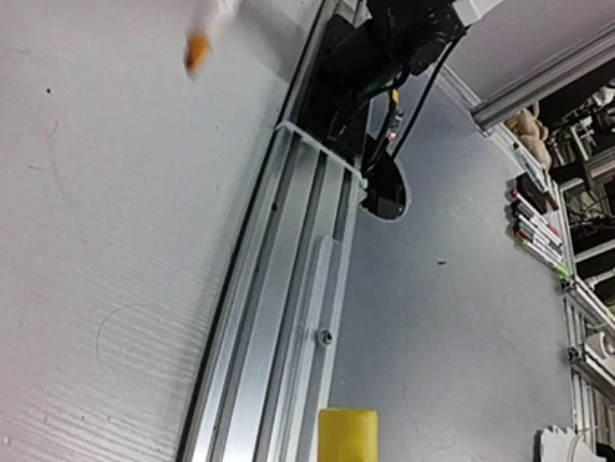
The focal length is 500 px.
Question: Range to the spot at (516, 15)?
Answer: 23.0 in

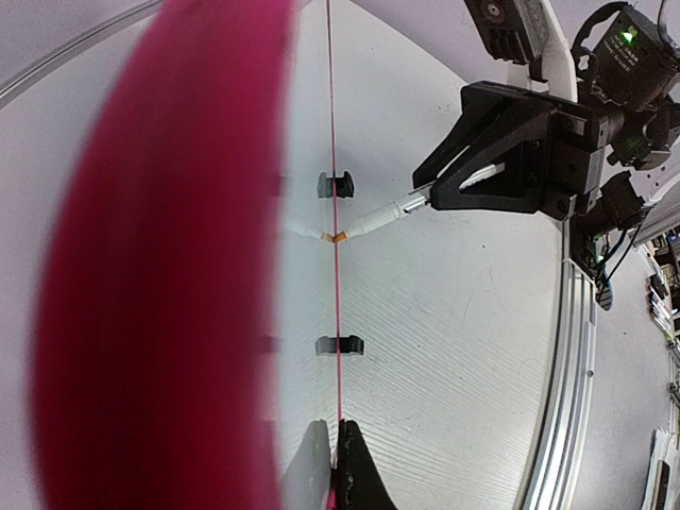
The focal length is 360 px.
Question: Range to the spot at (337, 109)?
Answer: 16.6 in

